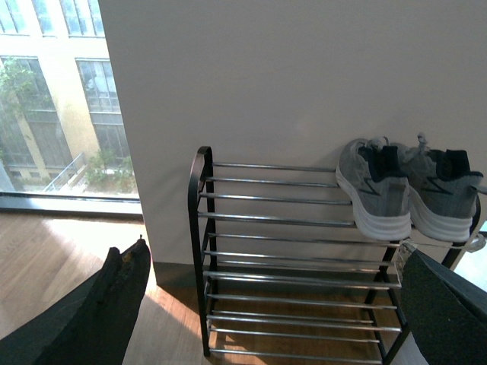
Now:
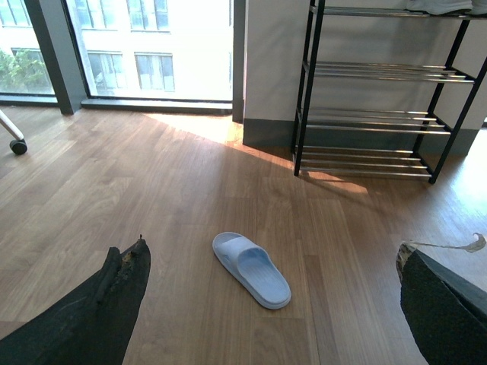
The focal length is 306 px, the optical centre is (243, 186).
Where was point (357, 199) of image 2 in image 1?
hidden
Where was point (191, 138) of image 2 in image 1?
hidden
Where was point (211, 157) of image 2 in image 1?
hidden
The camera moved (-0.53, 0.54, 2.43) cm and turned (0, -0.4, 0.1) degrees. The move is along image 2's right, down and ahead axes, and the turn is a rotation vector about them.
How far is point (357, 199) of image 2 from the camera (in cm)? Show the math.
In image 1: hidden, so can't triangulate
Estimated depth ≈ 97.0 cm
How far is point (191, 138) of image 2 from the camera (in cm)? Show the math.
In image 1: hidden, so can't triangulate
Estimated depth ≈ 136.8 cm
